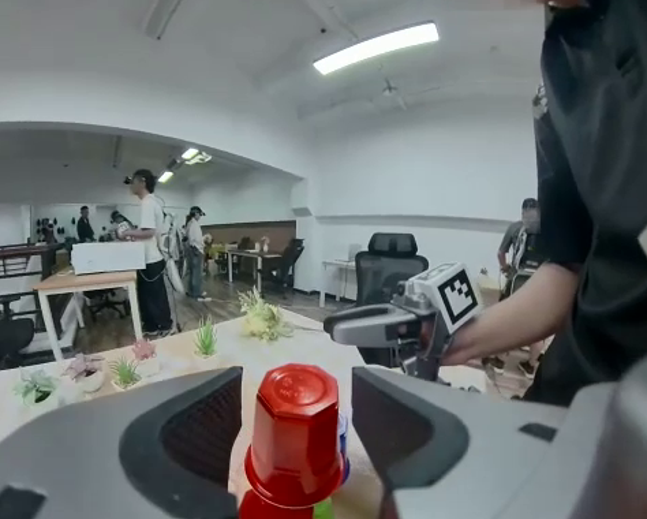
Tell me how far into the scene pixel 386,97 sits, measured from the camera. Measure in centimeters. approximately 251.6cm
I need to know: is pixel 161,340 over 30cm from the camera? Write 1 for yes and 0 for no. 1
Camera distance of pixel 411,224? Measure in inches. approximately 113.7in
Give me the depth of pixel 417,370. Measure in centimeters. approximately 23.9cm
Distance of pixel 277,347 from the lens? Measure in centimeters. approximately 55.9cm
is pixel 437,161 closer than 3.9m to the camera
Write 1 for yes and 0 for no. 1
